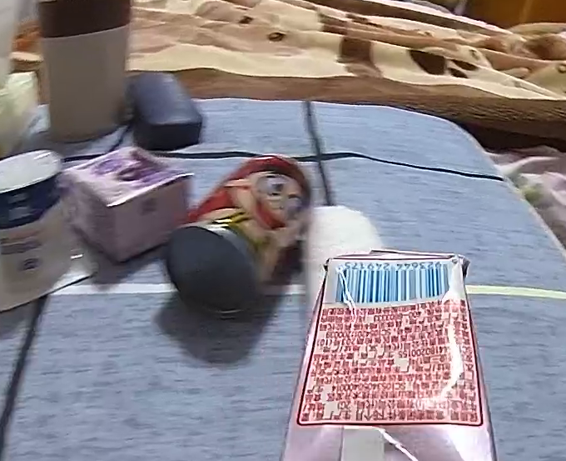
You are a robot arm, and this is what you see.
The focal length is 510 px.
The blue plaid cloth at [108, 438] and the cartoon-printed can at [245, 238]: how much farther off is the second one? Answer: Around 4.1 centimetres deeper.
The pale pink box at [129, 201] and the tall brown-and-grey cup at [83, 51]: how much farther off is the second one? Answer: Around 12.4 centimetres deeper.
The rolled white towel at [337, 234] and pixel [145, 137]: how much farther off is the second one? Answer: Around 12.8 centimetres deeper.
